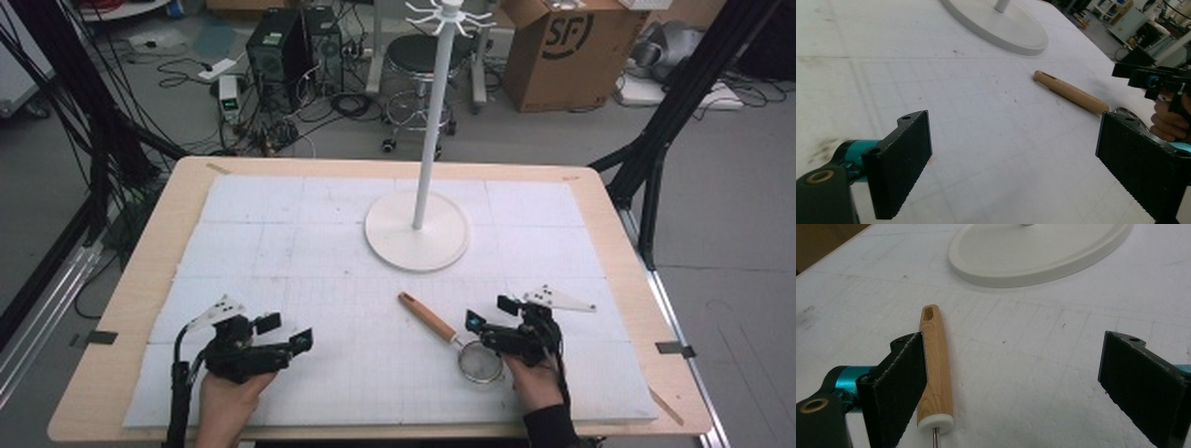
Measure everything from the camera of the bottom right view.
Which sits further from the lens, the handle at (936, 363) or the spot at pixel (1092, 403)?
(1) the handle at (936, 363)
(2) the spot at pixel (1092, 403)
1
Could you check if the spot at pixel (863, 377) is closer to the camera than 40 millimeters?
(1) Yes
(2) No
2
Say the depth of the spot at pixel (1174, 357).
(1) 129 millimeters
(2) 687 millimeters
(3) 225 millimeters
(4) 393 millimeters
1
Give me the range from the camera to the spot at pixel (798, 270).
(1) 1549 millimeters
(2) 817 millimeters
1
